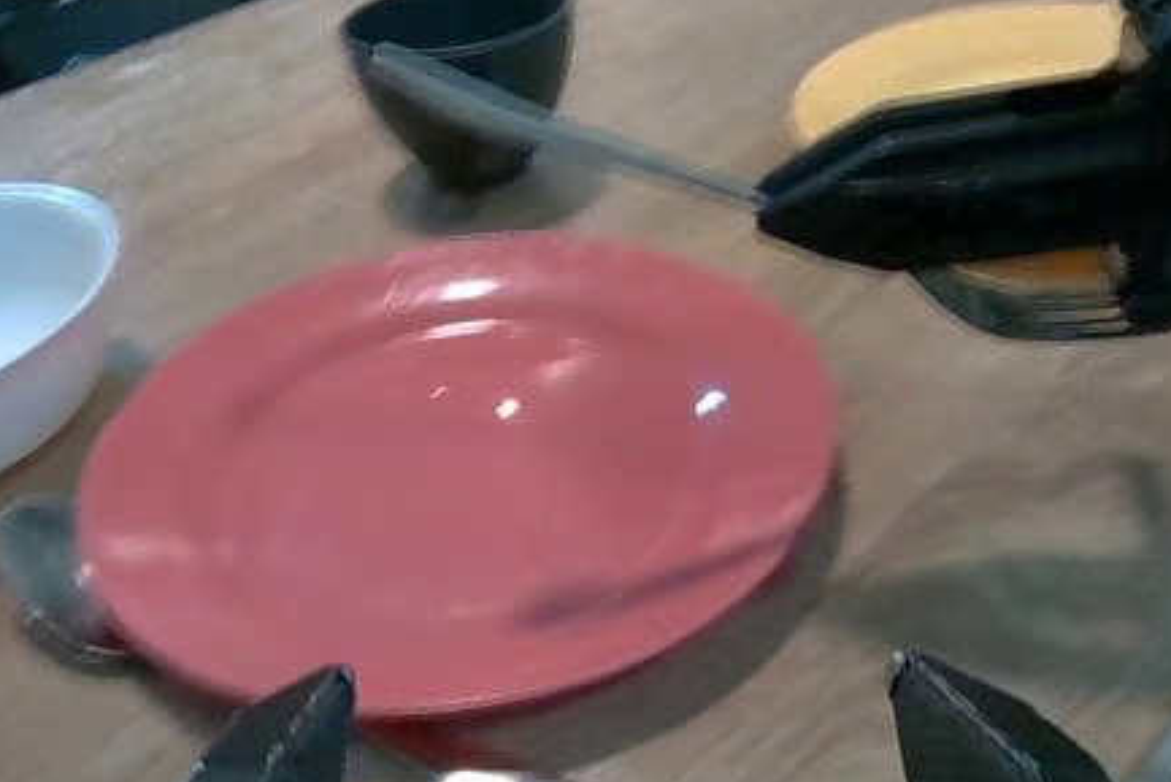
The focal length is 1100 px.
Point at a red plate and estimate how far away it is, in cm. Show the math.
Location: (463, 461)
Opposite edges: (79, 554), (835, 402)
Apparent size = √((835 - 79)² + (554 - 402)²) = 771 px
Physical size ≈ 20.7 cm
Depth = focal length · physical size / apparent size = 1100 · 20.7 / 771 = 29.5 cm
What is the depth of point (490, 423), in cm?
33.2
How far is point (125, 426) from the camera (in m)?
0.33
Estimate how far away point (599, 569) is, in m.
0.28
